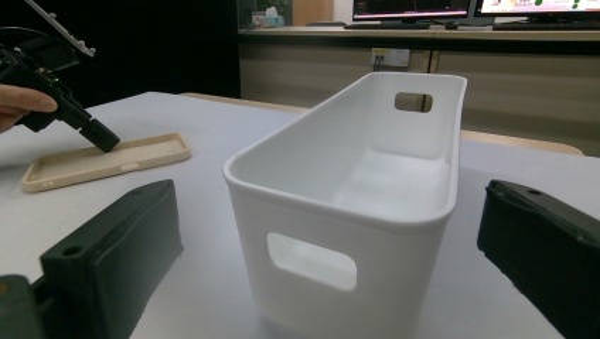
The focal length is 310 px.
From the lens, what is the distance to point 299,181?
216 millimetres

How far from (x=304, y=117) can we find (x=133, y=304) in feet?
0.52

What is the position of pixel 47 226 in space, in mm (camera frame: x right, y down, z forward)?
(-217, 50, 262)

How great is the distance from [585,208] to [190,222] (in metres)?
0.35

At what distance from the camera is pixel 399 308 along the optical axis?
123 millimetres

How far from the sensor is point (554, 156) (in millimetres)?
356

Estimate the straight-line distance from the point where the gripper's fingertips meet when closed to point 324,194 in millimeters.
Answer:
158

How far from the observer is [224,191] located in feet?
1.01

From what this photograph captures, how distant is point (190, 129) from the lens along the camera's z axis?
1.549 feet

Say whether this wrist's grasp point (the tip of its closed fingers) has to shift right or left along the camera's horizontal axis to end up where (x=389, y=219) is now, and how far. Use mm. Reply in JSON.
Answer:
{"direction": "right", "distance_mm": 22}

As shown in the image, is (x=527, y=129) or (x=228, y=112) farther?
(x=527, y=129)

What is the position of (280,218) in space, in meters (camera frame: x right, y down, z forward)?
(-0.008, 0.021, 0.128)

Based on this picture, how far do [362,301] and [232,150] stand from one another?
0.984 feet

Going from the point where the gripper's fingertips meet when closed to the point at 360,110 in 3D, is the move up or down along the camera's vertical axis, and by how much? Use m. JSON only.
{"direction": "up", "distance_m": 0.067}

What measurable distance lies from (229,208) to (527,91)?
1.45m

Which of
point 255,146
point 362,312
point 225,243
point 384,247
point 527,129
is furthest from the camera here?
point 527,129

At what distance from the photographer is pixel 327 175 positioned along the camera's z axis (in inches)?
10.55

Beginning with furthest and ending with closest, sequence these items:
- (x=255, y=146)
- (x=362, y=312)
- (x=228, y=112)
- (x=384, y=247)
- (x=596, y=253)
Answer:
(x=228, y=112), (x=255, y=146), (x=362, y=312), (x=384, y=247), (x=596, y=253)

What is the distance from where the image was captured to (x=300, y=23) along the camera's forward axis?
4587mm

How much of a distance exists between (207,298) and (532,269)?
0.17m

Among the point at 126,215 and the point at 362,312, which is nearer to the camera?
the point at 126,215

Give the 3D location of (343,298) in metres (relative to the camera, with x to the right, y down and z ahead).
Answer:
(0.019, 0.057, 0.133)

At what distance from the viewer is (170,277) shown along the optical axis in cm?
21.0

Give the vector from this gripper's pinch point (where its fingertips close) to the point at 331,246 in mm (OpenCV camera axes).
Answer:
(4, 24, 8)

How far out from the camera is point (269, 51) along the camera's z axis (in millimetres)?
1715

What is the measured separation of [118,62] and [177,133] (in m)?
1.30
